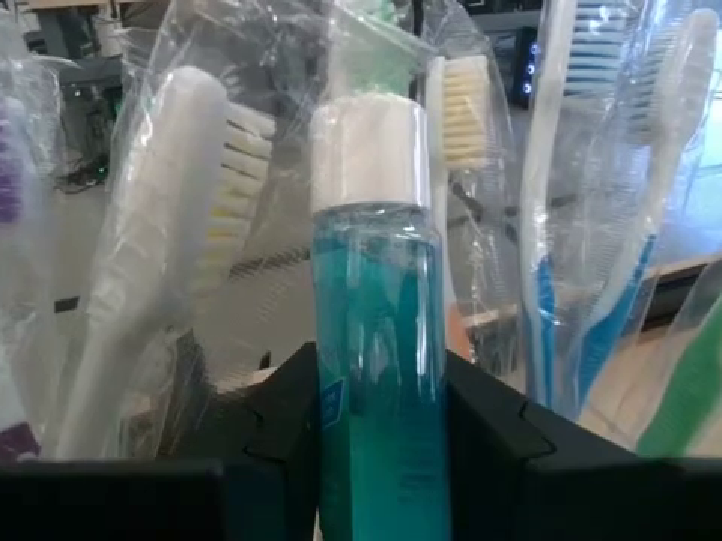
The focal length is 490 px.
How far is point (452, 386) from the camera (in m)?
0.08
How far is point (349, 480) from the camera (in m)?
0.08
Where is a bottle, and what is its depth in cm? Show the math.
Location: (376, 242)
Endpoints: (317, 320), (443, 315)
Apparent span = √((443 − 317)² + (320 − 315)²) = 126 px
Actual span ≈ 2.2 cm
Distance = focal length × actual span / apparent span = 490 × 2.2 / 126 = 8.6 cm
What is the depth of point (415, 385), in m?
0.08
